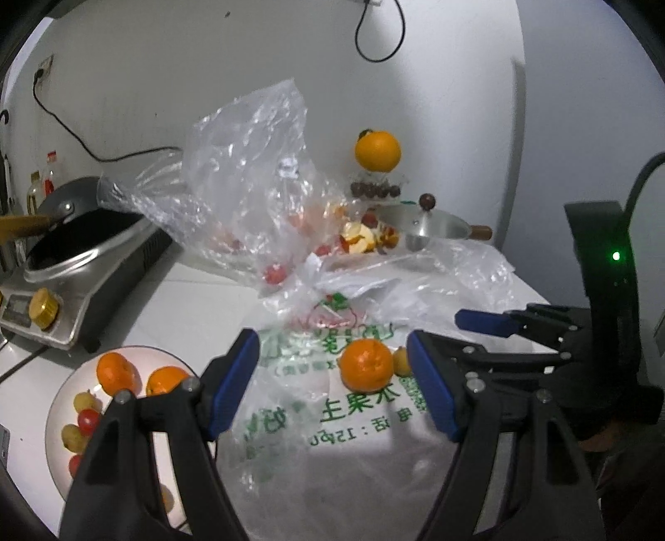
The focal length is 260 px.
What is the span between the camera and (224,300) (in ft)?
0.984

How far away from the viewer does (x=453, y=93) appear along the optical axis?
20.76 inches

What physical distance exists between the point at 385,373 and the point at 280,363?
0.092 m

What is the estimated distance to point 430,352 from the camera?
0.094 m

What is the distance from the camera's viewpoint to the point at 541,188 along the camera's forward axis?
408 millimetres

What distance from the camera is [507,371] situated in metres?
0.101

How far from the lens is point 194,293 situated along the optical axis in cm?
30.6

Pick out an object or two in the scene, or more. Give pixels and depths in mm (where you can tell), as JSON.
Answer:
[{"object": "tangerine", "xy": [365, 372], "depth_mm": 180}, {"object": "white plate", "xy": [52, 437]}, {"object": "small yellow fruit", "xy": [401, 363]}, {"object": "wok", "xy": [82, 196]}, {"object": "crumpled clear bag", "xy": [248, 174]}, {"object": "flat printed plastic bag", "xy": [332, 441], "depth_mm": 156}]

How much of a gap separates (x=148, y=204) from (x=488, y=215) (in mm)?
943

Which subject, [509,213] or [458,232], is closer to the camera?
[458,232]

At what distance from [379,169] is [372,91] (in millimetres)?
228

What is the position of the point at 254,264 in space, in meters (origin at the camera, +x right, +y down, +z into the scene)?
(-0.099, -0.006, 0.321)

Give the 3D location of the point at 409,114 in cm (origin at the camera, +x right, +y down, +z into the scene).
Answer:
(20.3, -39.8, 54.5)

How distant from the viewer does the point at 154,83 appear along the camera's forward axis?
0.369 meters

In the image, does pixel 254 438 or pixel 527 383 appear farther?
pixel 254 438

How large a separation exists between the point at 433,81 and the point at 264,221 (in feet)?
1.987

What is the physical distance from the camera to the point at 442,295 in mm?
236
